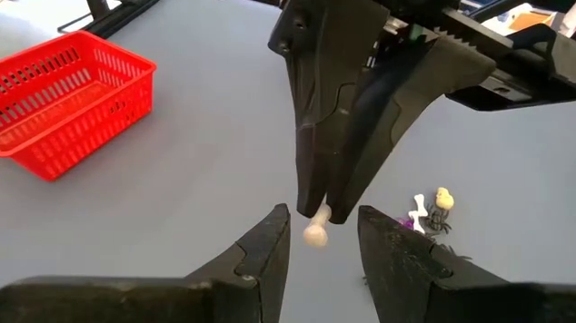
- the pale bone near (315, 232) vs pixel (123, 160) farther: Pixel (123, 160)
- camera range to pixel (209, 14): 48.8 cm
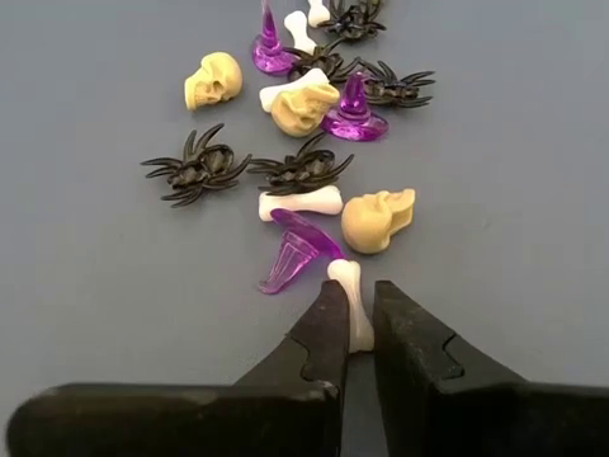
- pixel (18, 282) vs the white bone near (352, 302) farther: Pixel (18, 282)
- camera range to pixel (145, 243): 12.3 cm
